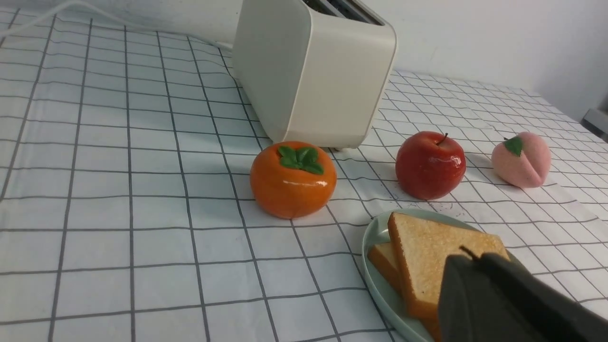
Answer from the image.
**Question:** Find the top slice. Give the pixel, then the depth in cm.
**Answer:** column 437, row 242, 41.4 centimetres

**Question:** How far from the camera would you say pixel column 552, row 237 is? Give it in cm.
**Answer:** About 54.9 centimetres

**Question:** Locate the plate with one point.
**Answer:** column 372, row 237

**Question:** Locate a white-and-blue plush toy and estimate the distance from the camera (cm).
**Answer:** This image doesn't seem to have a white-and-blue plush toy in it.

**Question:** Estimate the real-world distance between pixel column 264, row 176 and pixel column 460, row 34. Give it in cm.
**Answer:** About 70.1 centimetres

